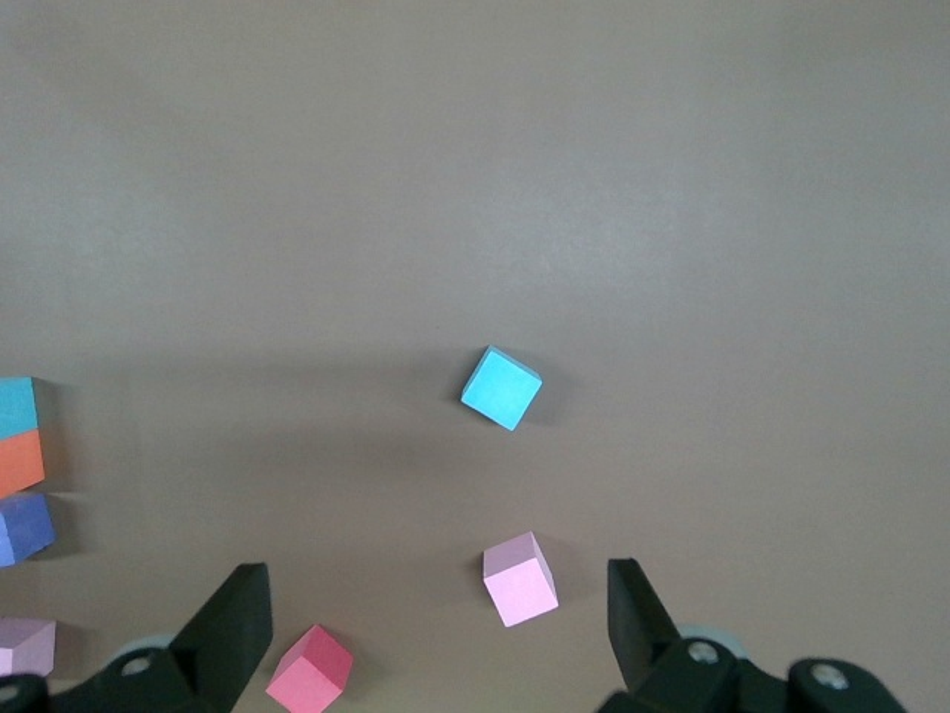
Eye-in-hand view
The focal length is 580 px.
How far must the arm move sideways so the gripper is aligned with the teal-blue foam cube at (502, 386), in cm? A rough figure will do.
It comes to 4 cm to the right.
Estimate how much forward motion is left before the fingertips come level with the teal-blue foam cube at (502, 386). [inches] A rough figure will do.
Something like 16 in.
